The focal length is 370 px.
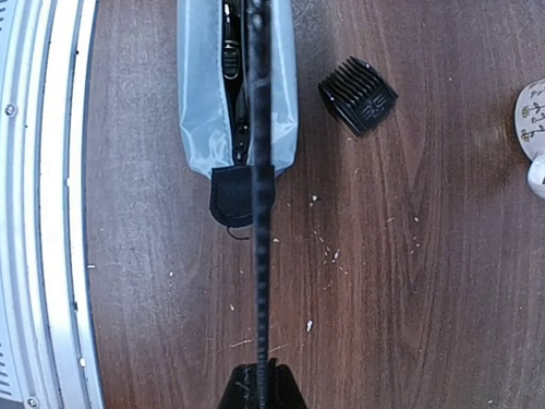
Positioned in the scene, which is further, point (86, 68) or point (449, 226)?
point (449, 226)

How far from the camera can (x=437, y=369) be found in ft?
0.997

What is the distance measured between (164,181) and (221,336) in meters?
0.132

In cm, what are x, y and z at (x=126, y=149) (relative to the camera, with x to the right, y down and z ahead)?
(-11.5, -4.2, 27.5)

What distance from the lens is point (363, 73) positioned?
27.9 cm

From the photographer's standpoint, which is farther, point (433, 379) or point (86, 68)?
point (433, 379)

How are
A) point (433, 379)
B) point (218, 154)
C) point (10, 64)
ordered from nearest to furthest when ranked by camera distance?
point (218, 154), point (10, 64), point (433, 379)

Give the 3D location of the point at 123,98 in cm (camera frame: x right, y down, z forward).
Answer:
(-12.0, -8.4, 27.3)

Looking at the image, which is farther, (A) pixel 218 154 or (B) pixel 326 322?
(B) pixel 326 322

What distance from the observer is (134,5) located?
0.886ft

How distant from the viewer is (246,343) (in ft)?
0.946

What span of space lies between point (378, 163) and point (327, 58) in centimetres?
9.5

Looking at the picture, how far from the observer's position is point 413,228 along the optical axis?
11.66 inches

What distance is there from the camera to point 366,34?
287 mm

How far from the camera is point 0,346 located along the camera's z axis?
26.7 centimetres

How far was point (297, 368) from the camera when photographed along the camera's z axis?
0.293 m

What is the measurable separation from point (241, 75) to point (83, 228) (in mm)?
181

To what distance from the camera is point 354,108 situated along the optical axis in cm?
27.6

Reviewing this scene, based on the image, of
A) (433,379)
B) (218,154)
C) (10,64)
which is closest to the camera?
(218,154)

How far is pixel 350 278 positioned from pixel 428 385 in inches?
5.62

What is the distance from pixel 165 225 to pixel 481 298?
291mm

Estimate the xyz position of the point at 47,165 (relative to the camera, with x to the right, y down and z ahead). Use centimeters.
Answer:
(-18.8, -3.1, 26.9)

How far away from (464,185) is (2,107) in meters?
0.420
